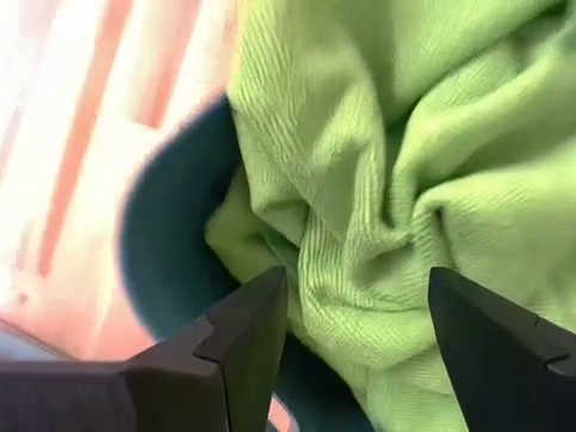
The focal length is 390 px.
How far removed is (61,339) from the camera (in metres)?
0.262

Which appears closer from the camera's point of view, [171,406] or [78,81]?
[171,406]

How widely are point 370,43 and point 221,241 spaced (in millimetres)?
107

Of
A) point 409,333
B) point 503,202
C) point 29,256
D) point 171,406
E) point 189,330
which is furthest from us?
point 29,256

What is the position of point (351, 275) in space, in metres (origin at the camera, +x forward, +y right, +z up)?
(0.149, 0.025, -0.023)

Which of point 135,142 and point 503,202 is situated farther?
point 135,142

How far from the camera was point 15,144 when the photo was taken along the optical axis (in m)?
0.270

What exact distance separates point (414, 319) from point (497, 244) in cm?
4.3

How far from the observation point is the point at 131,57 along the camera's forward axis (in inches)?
10.65

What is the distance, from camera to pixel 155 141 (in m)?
0.267

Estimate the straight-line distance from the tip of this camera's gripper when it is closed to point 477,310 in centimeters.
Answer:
3.7

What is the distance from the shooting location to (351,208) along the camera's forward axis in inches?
5.60

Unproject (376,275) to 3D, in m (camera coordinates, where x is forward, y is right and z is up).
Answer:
(0.148, 0.034, -0.023)

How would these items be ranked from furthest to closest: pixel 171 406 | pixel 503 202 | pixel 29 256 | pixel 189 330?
1. pixel 29 256
2. pixel 503 202
3. pixel 189 330
4. pixel 171 406

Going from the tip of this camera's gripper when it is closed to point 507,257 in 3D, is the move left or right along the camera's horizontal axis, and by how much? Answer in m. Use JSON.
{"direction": "right", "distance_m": 0.055}

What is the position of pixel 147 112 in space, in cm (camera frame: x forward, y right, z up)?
(26.8, -9.3, 6.9)

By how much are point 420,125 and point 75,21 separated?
0.253 meters

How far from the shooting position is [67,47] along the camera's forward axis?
27.2 cm

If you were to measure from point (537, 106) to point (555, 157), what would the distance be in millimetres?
20

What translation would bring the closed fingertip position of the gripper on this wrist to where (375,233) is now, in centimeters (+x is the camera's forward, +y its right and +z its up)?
(2.9, 1.0, 1.4)

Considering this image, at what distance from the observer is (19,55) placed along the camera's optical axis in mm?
273

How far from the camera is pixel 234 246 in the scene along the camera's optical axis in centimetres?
18.6

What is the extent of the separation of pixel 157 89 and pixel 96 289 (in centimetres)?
13.7

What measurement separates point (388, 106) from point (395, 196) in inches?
1.53

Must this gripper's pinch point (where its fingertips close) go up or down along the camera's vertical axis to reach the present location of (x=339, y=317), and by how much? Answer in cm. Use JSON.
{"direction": "down", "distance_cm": 2.1}

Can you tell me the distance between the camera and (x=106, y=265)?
0.866ft
